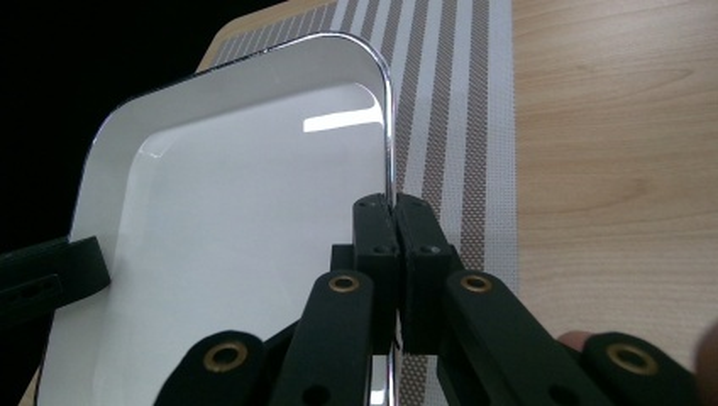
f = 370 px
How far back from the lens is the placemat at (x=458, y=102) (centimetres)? 22.4
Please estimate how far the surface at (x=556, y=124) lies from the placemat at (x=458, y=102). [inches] 2.3
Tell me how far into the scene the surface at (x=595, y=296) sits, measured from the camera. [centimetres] 14.7
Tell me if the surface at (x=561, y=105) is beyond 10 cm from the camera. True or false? True.
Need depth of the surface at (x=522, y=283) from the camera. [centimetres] 16.0
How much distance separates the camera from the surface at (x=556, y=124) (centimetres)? 19.0
